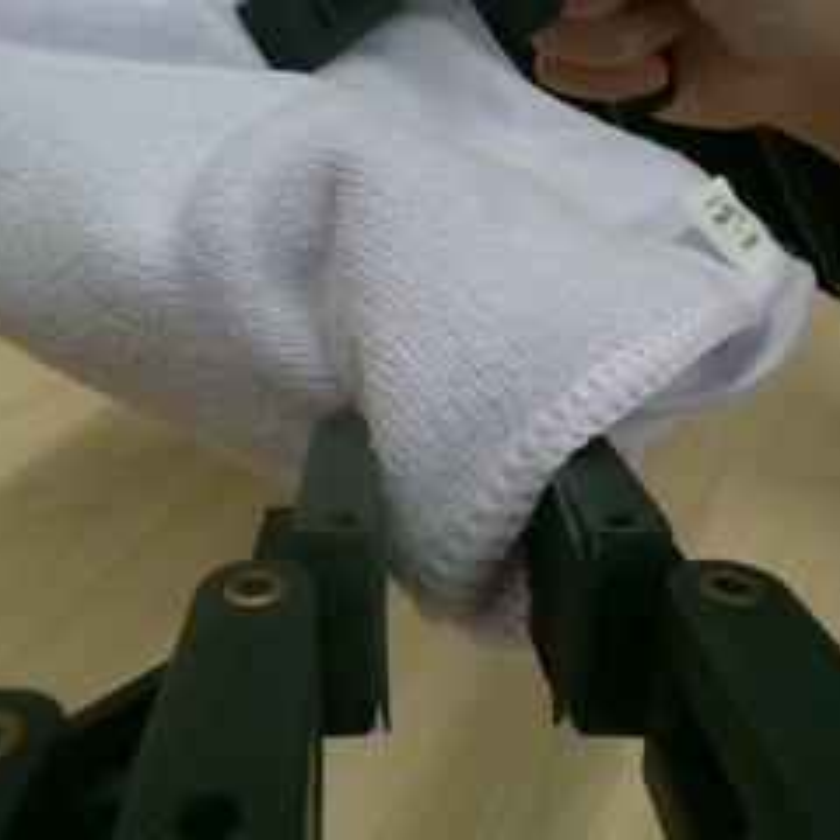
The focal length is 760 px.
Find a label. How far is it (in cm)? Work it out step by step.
Pixel: (719, 218)
Endpoints: (695, 189), (764, 259)
Size in the image = sqrt((764 - 695)^2 + (259 - 189)^2) = 98 px
Physical size ≈ 2.0 cm
Depth = focal length * physical size / size in the image = 760 * 2.0 / 98 = 15.5 cm
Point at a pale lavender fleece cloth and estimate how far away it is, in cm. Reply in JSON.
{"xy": [271, 246], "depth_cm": 10.8}
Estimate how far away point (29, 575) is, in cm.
22.9
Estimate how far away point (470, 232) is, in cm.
9.9
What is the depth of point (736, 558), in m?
0.311
